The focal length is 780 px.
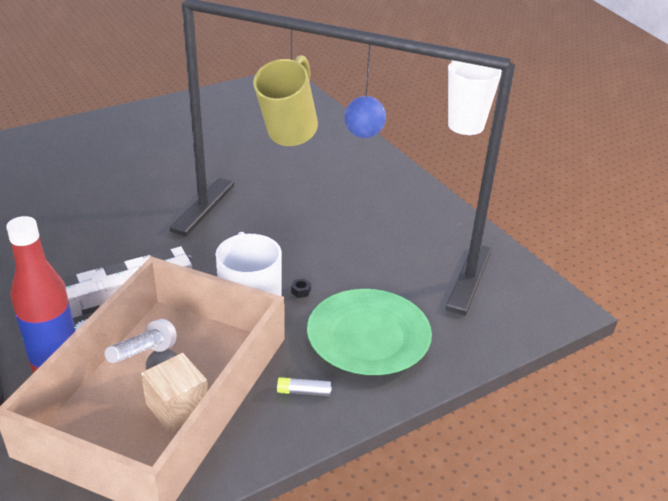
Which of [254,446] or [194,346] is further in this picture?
[194,346]

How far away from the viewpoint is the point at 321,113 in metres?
1.559

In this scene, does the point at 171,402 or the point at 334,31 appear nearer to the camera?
the point at 171,402

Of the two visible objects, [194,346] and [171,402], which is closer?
[171,402]

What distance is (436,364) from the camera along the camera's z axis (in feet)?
3.333

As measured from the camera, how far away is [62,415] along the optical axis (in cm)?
92.3

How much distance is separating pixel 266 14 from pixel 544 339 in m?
0.576

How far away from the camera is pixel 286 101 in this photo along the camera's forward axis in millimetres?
1027

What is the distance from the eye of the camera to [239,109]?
1.558m

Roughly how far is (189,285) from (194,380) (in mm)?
179

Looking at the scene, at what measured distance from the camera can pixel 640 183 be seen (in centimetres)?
273.6

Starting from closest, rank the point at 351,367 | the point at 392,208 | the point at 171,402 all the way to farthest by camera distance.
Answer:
the point at 171,402 → the point at 351,367 → the point at 392,208

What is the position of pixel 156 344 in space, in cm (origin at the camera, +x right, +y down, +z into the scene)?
(-21.3, 11.3, 93.1)

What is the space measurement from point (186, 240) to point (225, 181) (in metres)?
0.161

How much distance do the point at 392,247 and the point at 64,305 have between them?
514 millimetres

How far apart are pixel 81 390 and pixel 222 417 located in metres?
0.188

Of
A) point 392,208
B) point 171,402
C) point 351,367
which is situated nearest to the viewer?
point 171,402

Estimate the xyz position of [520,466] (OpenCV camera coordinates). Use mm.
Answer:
(421, 487, 1754)

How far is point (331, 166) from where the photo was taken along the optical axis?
1398 mm

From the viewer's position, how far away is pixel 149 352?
1.010m

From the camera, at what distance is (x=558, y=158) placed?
2.854m

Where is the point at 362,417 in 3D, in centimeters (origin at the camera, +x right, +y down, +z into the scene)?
(3.5, 20.2, 94.1)

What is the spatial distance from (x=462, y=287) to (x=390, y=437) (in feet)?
0.908
